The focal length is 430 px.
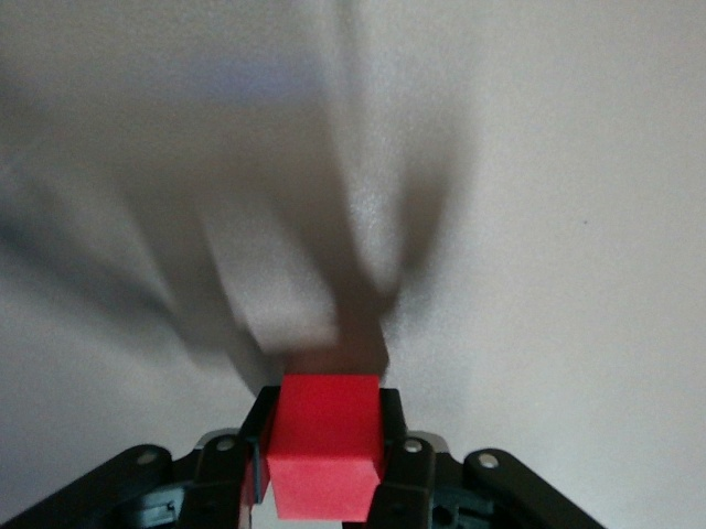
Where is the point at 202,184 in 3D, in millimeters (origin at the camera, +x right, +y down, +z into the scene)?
(-41, -22, 113)

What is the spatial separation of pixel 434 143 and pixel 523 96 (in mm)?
25

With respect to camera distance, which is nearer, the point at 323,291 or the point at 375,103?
the point at 375,103

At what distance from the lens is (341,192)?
117 mm

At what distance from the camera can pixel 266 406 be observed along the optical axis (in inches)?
5.63

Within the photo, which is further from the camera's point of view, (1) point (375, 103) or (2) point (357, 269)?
(2) point (357, 269)

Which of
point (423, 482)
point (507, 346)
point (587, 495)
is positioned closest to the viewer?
point (423, 482)

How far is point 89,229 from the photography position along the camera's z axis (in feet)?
0.38

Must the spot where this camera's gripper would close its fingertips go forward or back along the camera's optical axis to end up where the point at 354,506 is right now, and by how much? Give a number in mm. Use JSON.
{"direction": "back", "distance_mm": 30}

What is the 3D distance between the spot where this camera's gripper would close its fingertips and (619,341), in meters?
0.12

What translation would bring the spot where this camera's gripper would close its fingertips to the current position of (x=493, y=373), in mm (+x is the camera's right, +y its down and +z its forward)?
(65, -21, 4)

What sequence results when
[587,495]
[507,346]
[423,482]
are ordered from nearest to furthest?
[423,482] < [507,346] < [587,495]

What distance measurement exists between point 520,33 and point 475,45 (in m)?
0.01

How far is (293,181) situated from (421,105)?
0.04 m

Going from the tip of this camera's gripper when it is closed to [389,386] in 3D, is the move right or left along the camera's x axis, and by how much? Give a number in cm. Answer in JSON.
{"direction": "right", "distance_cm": 2.3}

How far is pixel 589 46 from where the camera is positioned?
0.335ft

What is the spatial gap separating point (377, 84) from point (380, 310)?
72 millimetres

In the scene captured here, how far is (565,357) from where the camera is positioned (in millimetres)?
168

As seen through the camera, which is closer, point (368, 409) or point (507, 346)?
point (368, 409)

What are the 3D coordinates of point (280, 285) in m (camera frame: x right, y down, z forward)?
(-0.024, 0.005, 0.133)

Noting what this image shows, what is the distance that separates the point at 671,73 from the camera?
108mm

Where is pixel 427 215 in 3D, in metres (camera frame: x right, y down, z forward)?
(0.021, -0.016, 0.124)

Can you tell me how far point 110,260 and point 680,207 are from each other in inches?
6.79

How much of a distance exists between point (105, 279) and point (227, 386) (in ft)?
0.19

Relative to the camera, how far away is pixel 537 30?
99 millimetres

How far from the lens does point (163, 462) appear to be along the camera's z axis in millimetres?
108

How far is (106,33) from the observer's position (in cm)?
9.2
